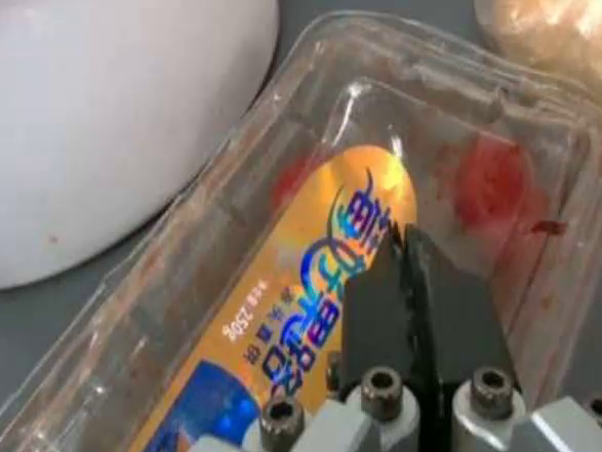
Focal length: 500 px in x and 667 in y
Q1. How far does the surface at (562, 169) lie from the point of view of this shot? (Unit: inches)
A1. Its depth is about 5.8 inches.

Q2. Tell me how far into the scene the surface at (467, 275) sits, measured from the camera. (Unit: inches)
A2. Approximately 4.5 inches.

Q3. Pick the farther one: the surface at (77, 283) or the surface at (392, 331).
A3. The surface at (77, 283) is farther.

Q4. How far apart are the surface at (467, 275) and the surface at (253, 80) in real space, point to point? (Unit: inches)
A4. Looks like 5.5 inches.

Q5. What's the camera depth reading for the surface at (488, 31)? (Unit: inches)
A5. Estimated at 6.7 inches.

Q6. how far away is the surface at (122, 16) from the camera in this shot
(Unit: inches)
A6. Roughly 6.6 inches.

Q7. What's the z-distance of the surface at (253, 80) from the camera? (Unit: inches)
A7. It's about 8.9 inches away.

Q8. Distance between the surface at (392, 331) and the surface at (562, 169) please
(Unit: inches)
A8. Somewhere around 3.2 inches.

